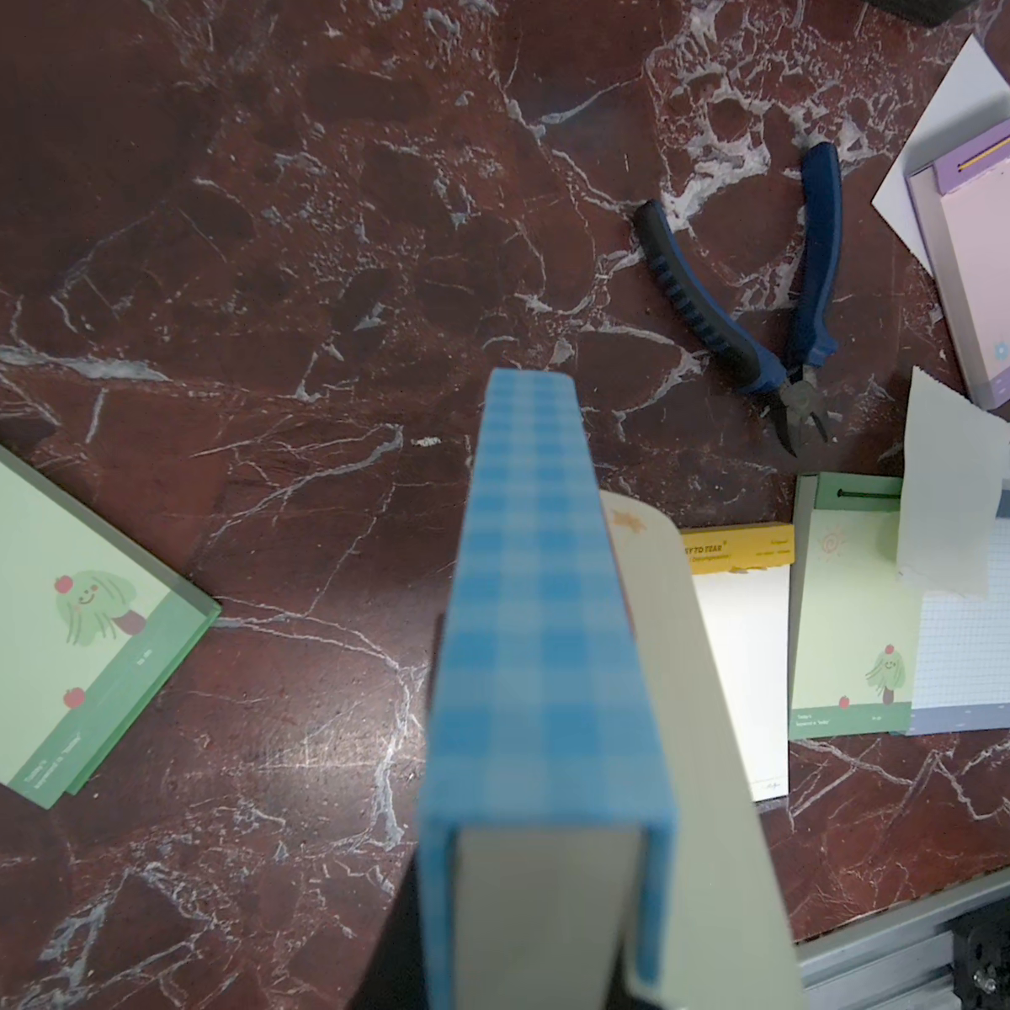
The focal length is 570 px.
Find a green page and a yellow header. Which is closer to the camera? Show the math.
Green page: pixel (856, 619), depth ≈ 32.8 cm
Yellow header: pixel (727, 549), depth ≈ 29.8 cm
Depths: 29.8 < 32.8
Closer: yellow header
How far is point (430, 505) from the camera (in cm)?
26.8
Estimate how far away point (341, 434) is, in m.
0.26
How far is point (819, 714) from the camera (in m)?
0.33
